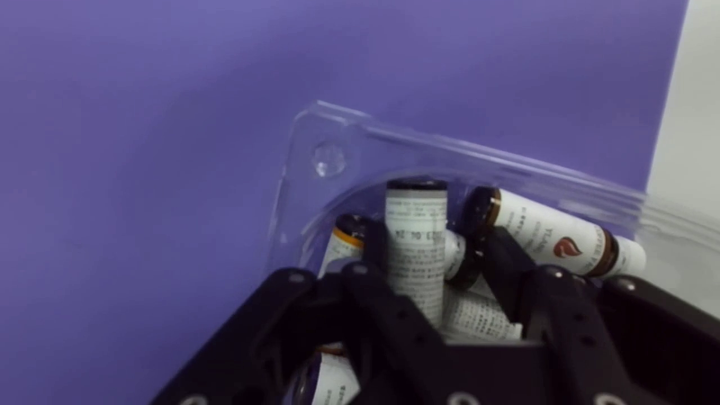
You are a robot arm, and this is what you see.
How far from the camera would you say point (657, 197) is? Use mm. I'd say 191mm.
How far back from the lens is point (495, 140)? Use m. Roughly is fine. 0.18m from the camera.
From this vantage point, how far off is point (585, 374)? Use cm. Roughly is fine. About 8cm from the camera.
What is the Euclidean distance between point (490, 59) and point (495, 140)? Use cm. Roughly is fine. Around 3cm.
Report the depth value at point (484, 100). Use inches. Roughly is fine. The camera is 7in from point (484, 100).
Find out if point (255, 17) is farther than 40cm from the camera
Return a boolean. false
